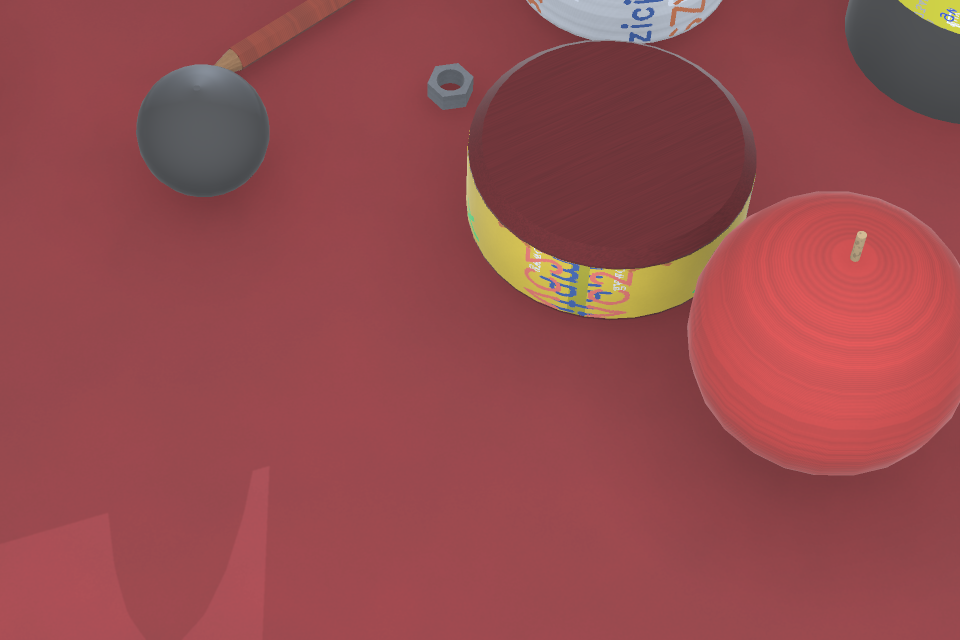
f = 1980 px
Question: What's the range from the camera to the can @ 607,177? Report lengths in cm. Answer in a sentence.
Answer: That's 57.0 centimetres.

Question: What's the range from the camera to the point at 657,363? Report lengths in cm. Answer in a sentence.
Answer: That's 57.7 centimetres.

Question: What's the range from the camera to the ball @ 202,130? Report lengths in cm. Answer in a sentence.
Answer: That's 57.6 centimetres.

